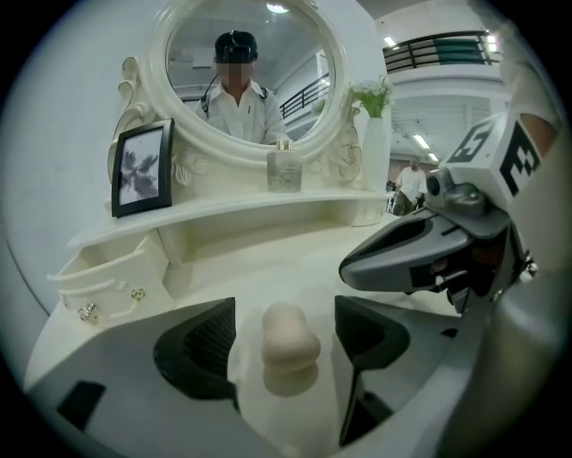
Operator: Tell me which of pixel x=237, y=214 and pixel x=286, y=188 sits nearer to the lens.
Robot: Between pixel x=237, y=214 and pixel x=286, y=188, the one closer to the camera is pixel x=286, y=188.
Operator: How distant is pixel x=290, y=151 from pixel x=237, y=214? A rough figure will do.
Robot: The segment joining pixel x=237, y=214 and pixel x=290, y=151 has a length of 17 centimetres.
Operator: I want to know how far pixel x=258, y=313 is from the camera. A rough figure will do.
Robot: From the viewpoint of this photo, pixel x=258, y=313 is 13 centimetres away.
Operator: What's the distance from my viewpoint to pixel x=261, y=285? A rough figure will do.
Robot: By my estimate, pixel x=261, y=285 is 16 centimetres from the camera.
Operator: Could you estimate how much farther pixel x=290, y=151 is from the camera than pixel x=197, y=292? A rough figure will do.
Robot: The depth of pixel x=290, y=151 exceeds that of pixel x=197, y=292 by 7 centimetres.
